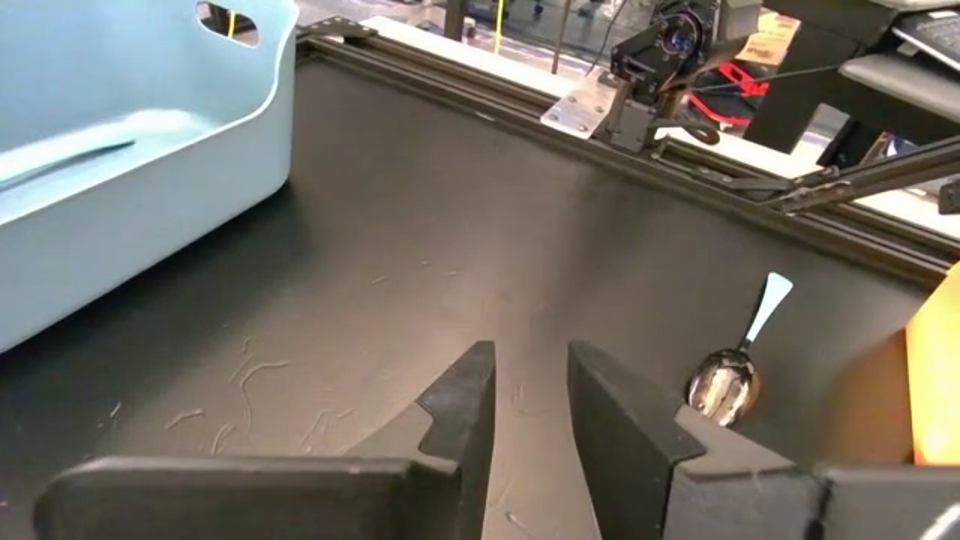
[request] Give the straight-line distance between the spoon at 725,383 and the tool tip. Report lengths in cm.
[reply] 21.7
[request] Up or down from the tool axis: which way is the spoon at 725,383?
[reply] down
